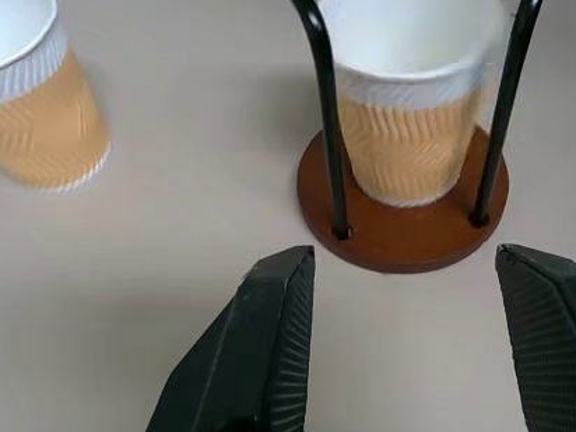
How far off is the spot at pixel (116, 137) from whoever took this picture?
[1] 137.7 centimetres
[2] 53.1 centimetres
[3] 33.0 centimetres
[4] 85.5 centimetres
[3] 33.0 centimetres
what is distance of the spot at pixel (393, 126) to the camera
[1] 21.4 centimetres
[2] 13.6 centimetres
[1] 21.4 centimetres
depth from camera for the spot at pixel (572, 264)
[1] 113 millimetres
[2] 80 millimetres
[2] 80 millimetres
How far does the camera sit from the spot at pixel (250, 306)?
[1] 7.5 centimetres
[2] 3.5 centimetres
[1] 7.5 centimetres
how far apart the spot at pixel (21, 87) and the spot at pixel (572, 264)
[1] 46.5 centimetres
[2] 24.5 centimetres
[2] 24.5 centimetres
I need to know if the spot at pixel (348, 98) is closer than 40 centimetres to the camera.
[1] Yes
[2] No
[1] Yes
